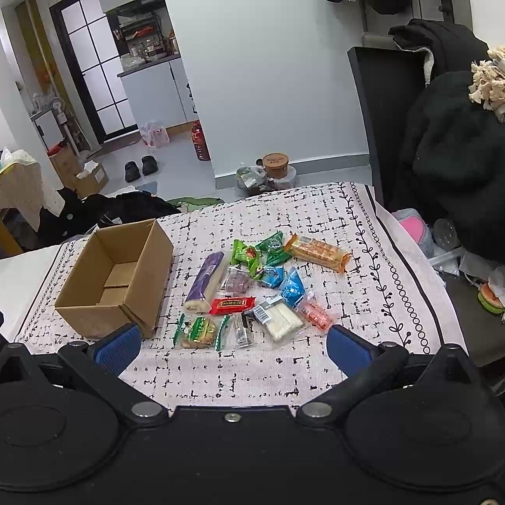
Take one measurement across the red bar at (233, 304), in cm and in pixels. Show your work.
Physical size ~ 7.1 cm
Endpoints: (210, 308), (255, 302)
Size in the image = sqrt((255 - 210)**2 + (308 - 302)**2) = 45 px
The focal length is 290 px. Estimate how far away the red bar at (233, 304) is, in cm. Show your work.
Depth = focal length * physical size / size in the image = 290 * 7.1 / 45 = 45.8 cm
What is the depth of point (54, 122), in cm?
240.5
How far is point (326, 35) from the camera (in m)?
1.050
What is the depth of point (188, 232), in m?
0.627
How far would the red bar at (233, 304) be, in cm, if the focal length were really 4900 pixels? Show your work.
Depth = focal length * physical size / size in the image = 4900 * 7.1 / 45 = 773.1 cm
